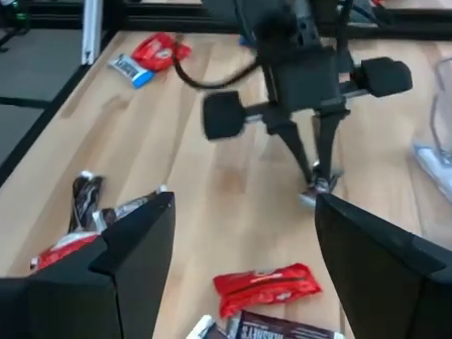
fingertip line-up move for the red candy seen at column 276, row 287: 3.2 centimetres right / 13.2 centimetres down
